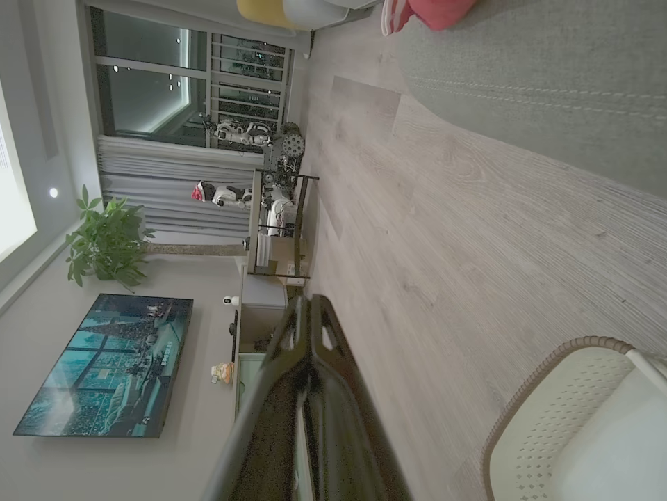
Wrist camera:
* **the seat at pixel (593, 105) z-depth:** 0.21 m
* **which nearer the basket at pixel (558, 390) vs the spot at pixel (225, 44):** the basket at pixel (558, 390)
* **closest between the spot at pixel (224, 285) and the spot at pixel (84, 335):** the spot at pixel (84, 335)
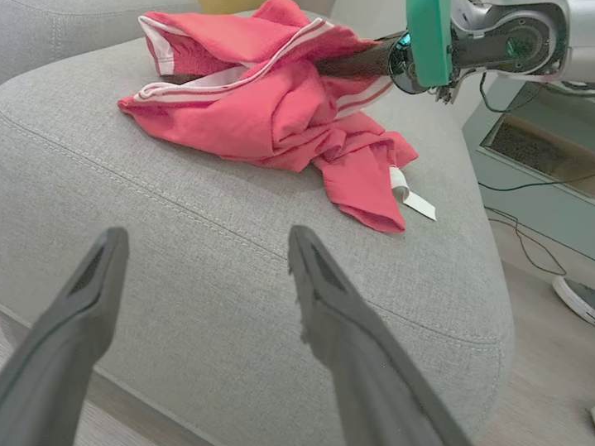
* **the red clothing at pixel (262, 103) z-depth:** 0.31 m
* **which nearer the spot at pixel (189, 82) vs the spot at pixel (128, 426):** the spot at pixel (189, 82)
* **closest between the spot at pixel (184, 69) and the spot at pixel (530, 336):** the spot at pixel (184, 69)
